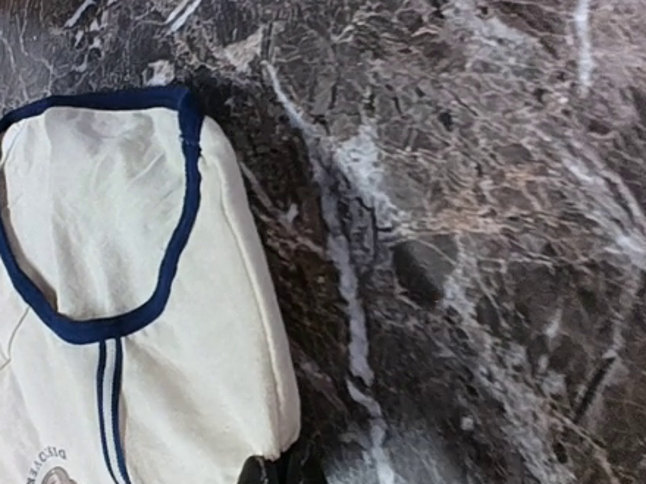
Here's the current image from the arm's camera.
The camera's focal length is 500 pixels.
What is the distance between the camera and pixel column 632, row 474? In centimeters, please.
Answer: 9 centimeters
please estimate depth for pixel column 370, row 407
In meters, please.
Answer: 0.12 meters
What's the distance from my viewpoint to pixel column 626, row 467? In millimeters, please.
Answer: 92 millimeters
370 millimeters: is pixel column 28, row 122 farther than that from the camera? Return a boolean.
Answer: False
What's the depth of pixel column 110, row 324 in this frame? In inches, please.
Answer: 6 inches
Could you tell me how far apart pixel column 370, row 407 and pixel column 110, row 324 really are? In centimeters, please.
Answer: 9 centimeters
